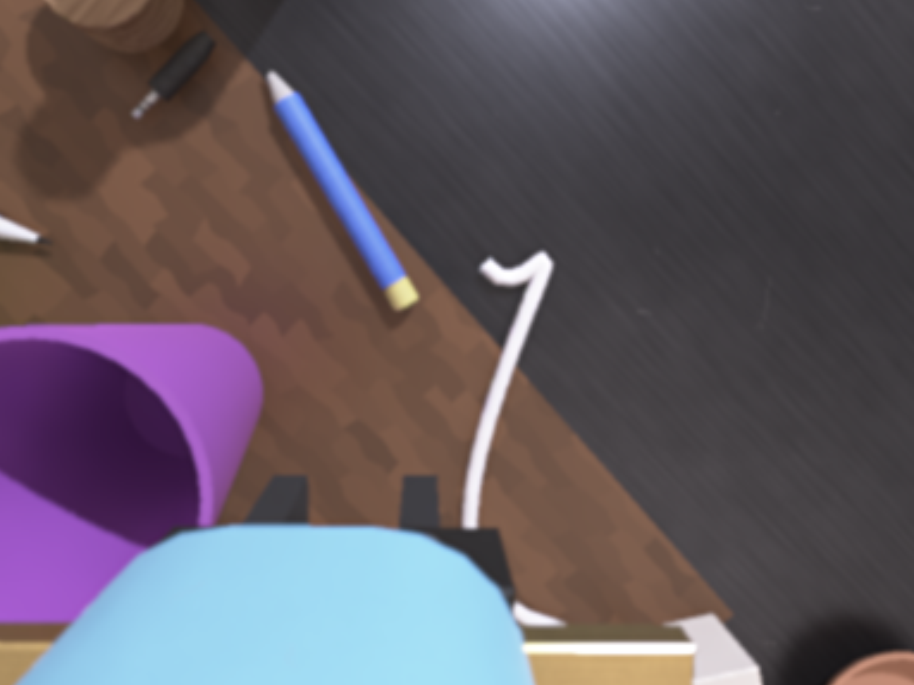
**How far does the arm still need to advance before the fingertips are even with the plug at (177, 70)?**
Around 4.2 in.

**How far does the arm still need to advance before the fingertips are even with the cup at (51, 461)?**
Around 2.4 in.

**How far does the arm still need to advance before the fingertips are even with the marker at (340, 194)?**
Around 4.2 in.

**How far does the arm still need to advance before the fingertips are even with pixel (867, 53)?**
Around 5.0 in.

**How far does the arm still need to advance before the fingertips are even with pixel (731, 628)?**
Around 4.8 in.

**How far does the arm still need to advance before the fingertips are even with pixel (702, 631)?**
Around 4.4 in.

